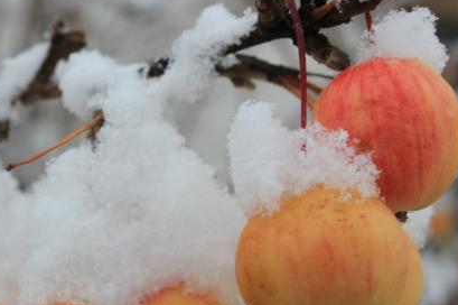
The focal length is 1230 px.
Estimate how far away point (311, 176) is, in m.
0.291
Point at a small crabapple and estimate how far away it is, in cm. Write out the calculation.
Location: (399, 126)
Edge pixels: (352, 66), (447, 187)
Apparent size = √((447 - 352)² + (187 - 66)²) = 154 px
Real size ≈ 3.6 cm
Depth = focal length · real size / apparent size = 1230 · 3.6 / 154 = 28.8 cm
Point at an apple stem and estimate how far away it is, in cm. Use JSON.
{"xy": [299, 48], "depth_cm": 29.4}
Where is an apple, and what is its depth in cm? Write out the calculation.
Location: (325, 265)
Edge pixels: (237, 276), (417, 251)
Apparent size = √((417 - 237)² + (276 - 251)²) = 182 px
Real size ≈ 4.2 cm
Depth = focal length · real size / apparent size = 1230 · 4.2 / 182 = 28.4 cm
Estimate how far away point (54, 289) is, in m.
0.319
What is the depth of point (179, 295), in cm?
31.5
